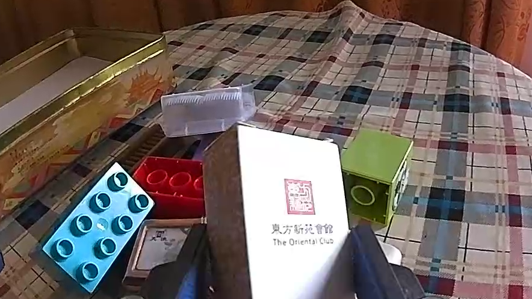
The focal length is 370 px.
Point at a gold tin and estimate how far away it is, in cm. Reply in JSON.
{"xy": [35, 121], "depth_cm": 21.3}
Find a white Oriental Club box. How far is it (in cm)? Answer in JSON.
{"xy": [293, 236], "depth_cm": 9.9}
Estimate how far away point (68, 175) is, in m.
0.25
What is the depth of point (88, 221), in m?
0.15
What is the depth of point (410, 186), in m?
0.20
